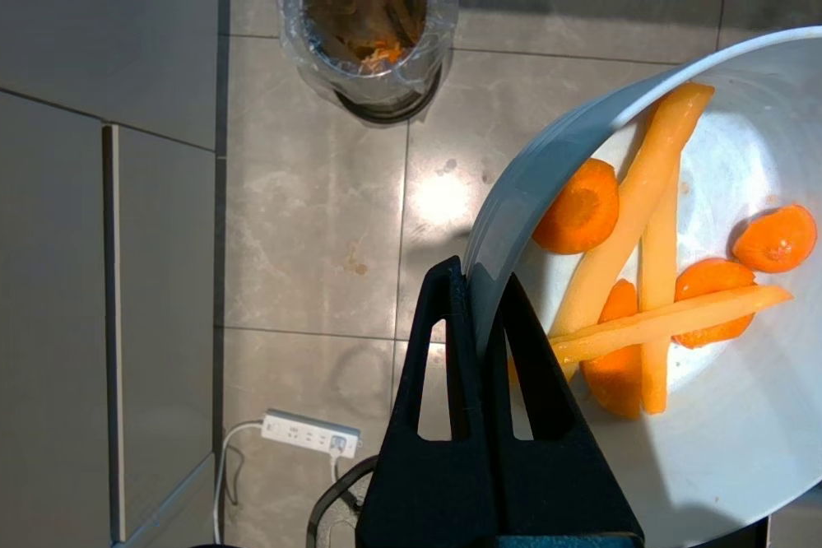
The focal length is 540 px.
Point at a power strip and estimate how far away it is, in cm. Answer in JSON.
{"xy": [289, 429], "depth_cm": 115.7}
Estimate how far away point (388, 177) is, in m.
1.100
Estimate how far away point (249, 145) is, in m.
1.093
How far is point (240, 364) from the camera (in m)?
1.171
